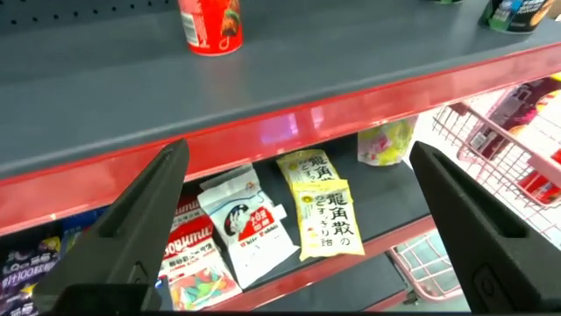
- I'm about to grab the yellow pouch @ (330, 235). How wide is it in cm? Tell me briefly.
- Something like 12.5 cm.
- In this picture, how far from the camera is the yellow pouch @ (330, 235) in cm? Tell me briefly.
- 59.7 cm from the camera.
